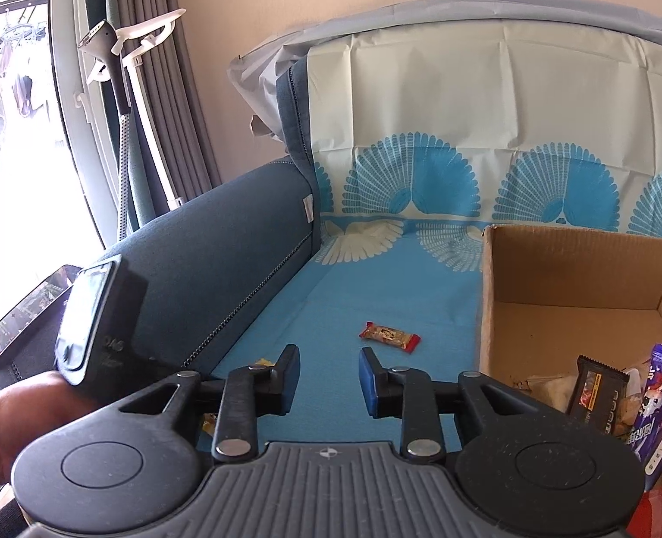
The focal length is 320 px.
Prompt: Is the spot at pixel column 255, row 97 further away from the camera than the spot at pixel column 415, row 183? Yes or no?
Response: yes

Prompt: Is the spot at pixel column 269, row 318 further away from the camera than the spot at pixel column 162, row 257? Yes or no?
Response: yes

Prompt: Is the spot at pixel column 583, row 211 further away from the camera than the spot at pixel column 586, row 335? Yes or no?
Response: yes

